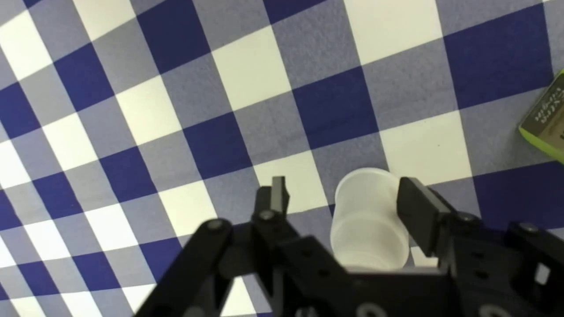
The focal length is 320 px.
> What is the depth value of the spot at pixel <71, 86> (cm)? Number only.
25.3
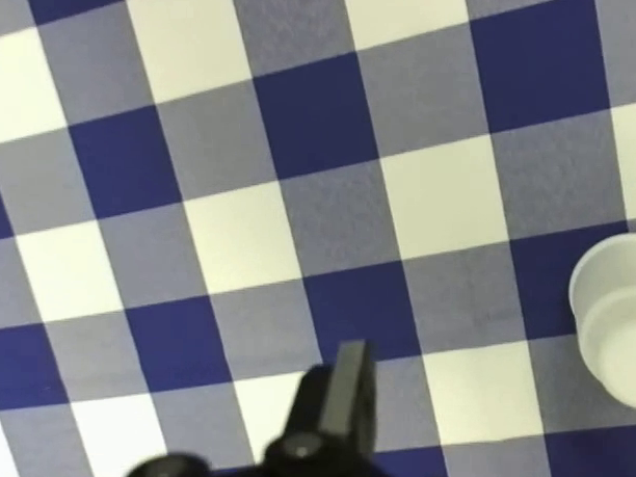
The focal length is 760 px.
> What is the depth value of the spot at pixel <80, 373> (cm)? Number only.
37.5
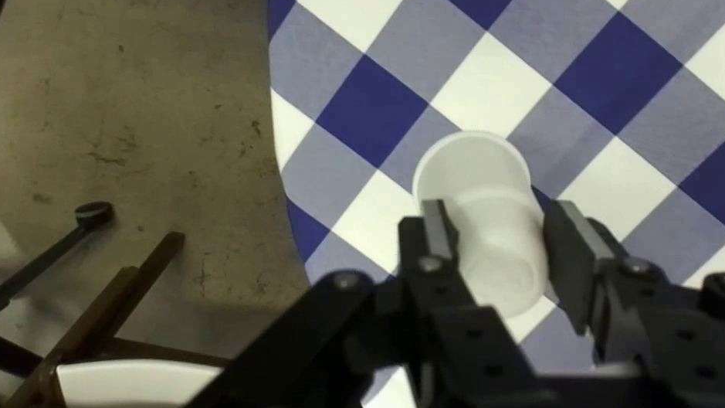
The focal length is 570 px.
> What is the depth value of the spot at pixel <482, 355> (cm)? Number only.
9.3
